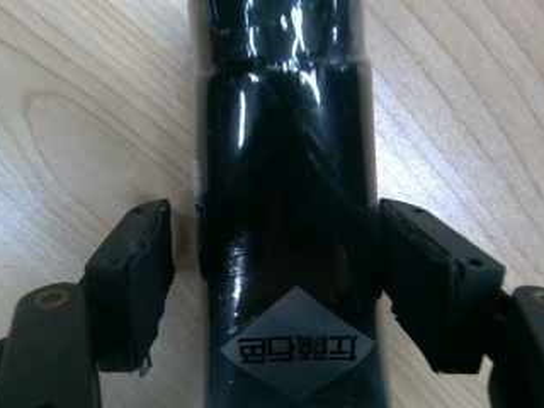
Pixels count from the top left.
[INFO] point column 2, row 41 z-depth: 10 centimetres.
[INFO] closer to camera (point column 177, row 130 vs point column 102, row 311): Point column 102, row 311.
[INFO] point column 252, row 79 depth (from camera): 7 centimetres.
